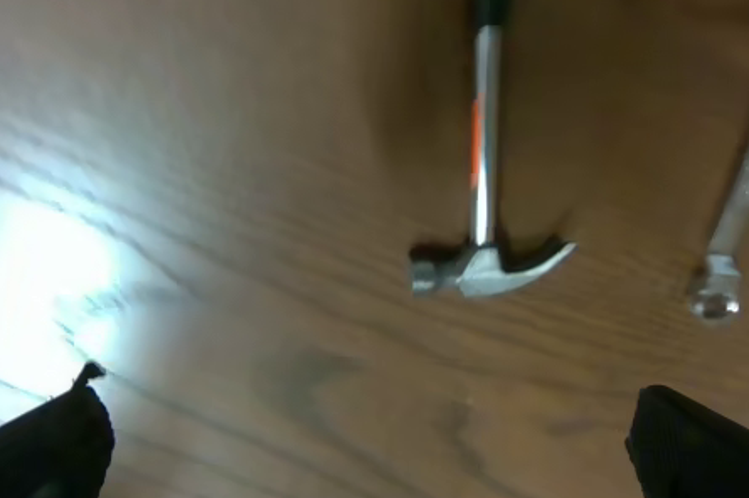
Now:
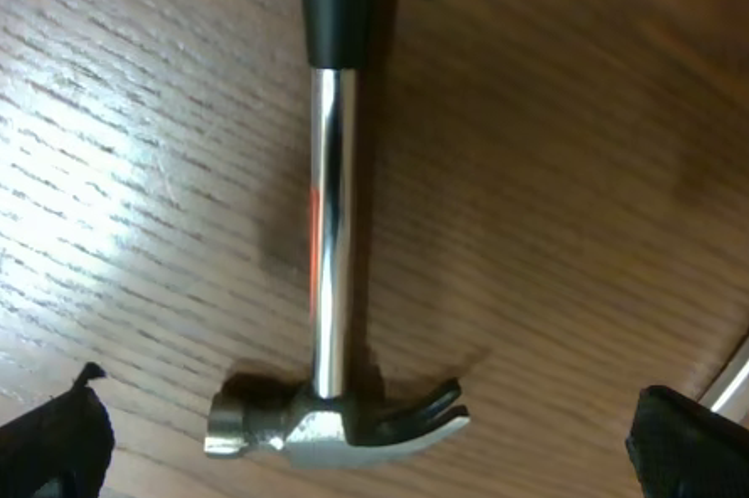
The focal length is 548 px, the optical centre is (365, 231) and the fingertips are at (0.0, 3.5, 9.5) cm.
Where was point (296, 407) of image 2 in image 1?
[465, 254]
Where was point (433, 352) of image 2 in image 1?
[541, 215]
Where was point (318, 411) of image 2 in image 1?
[482, 251]
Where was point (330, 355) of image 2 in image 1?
[485, 214]
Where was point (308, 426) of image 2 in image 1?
[476, 262]
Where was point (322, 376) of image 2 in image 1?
[479, 229]
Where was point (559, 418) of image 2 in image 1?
[621, 257]
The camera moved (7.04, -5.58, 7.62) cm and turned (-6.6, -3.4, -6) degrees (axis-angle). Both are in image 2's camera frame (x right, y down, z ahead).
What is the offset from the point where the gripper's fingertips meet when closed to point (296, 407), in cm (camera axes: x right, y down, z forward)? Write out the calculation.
Same point in image 1: (465, 254)
Lens distortion: small
With the camera's turn undone = (465, 254) rotated by (6.6, 3.4, 6) degrees = (499, 203)
Shift in y = 203 - 407 = -204 px
Pixels from centre = 203 - 231 = -28 px
Depth = (focal length * move down - pixels from centre * move ahead) / shift = (548 * (-5.58) - (-28) * 7.62) / (-204) = (-3057.84 - (-213.36)) / (-204) = -2844.48 / (-204) = 13.9 cm
Right of the camera = (x - centre x) * depth / focal length = (296 - 365) * 13.9 / 548 = -1.8 cm
Down from the camera = (y - centre y) * depth / focal length = (407 - 231) * 13.9 / 548 = 4.5 cm
Offset = (right, down, depth) - fingertips = (-1.8, 4.5, 13.9) - (0.0, 3.5, 9.5) = (-1.8, 1.0, 4.4) cm
If I closed now, would that point be between the fingertips? no
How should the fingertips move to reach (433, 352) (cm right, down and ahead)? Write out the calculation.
Same point in image 1: (541, 215)
Lens distortion: small
With the camera's turn undone = (541, 215) rotated by (6.6, 3.4, 6) degrees = (583, 171)
Shift in y = 171 - 352 = -181 px
Pixels from centre = 171 - 231 = -60 px
Depth = (focal length * move down - pixels from centre * move ahead) / shift = (548 * (-5.58) - (-60) * 7.62) / (-181) = (-3057.84 - (-457.2)) / (-181) = -2600.64 / (-181) = 14.4 cm
Right of the camera = (x - centre x) * depth / focal length = (433 - 365) * 14.4 / 548 = 1.8 cm
Down from the camera = (y - centre y) * depth / focal length = (352 - 231) * 14.4 / 548 = 3.2 cm
Offset = (right, down, depth) - fingertips = (1.8, 3.2, 14.4) - (0.0, 3.5, 9.5) = (1.8, -0.3, 4.9) cm
If I closed now, would that point be between the fingertips? no
